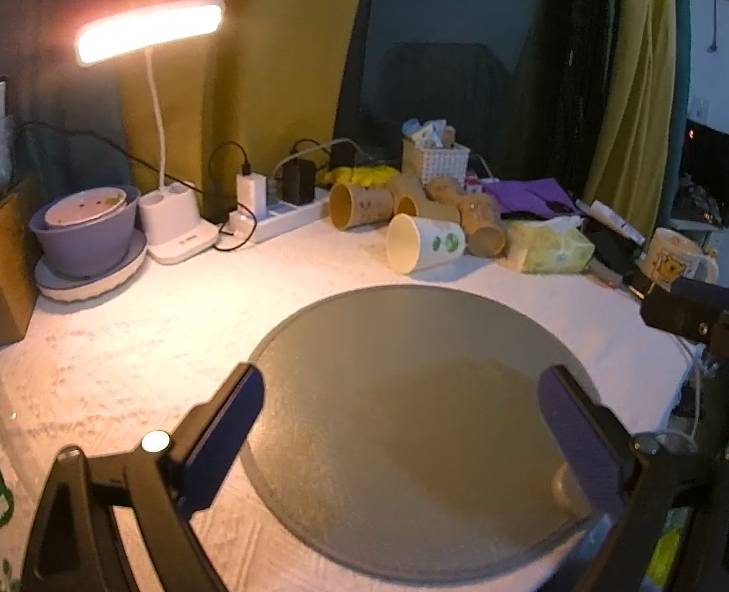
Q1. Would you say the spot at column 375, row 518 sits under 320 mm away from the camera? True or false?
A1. True.

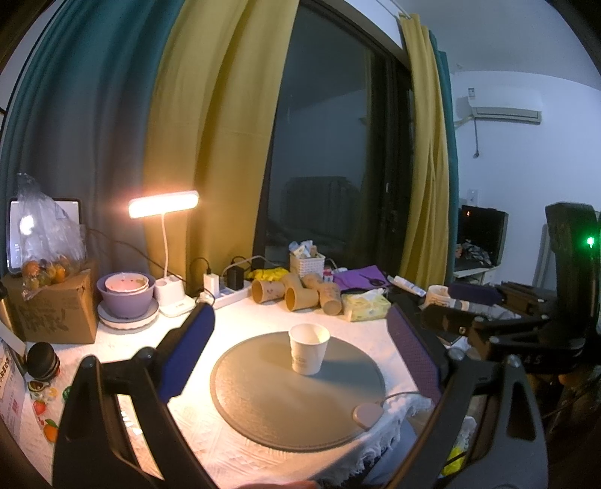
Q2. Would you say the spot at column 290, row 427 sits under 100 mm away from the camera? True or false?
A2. False.

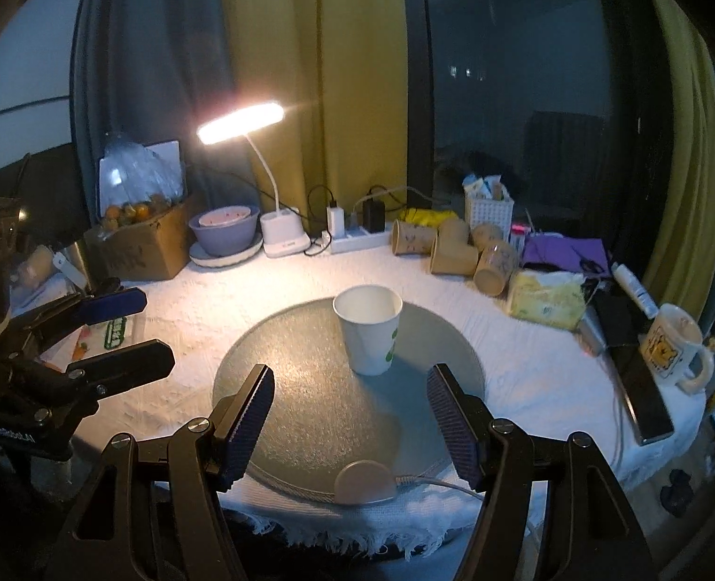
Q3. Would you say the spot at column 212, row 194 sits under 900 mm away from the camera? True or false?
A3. True.

